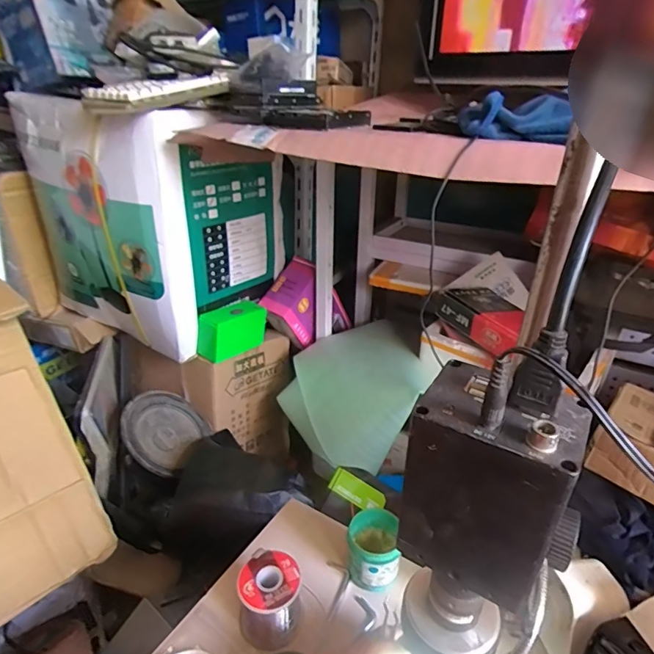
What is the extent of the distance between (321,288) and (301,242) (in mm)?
188

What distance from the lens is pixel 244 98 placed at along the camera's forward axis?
75.3 cm

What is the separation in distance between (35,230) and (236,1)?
2.493 feet

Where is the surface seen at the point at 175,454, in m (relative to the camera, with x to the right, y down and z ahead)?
(-0.326, 0.276, 0.956)

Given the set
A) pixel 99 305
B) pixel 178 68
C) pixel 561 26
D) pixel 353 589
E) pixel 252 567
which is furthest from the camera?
pixel 99 305

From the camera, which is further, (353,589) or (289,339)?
(289,339)

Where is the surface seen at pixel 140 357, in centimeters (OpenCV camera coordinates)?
(-49.5, 8.3, 118.4)

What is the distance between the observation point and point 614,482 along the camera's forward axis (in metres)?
0.82

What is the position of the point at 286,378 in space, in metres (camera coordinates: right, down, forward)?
(-0.108, 0.138, 1.187)

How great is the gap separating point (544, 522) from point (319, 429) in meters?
0.91

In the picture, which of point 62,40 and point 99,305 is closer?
point 62,40

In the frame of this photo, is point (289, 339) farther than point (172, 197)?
Yes

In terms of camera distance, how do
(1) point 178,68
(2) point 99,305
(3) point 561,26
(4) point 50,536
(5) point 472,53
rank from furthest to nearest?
(2) point 99,305
(5) point 472,53
(3) point 561,26
(1) point 178,68
(4) point 50,536

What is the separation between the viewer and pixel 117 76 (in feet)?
2.77

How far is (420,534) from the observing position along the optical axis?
218 mm

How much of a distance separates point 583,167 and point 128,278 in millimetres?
887

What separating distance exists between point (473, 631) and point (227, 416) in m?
0.87

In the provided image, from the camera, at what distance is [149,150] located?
30.35 inches

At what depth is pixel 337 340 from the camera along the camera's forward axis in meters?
1.12

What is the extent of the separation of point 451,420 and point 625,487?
845mm

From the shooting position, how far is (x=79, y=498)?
708 mm

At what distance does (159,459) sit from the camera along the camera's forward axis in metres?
0.92

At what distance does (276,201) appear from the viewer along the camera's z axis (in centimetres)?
105.4
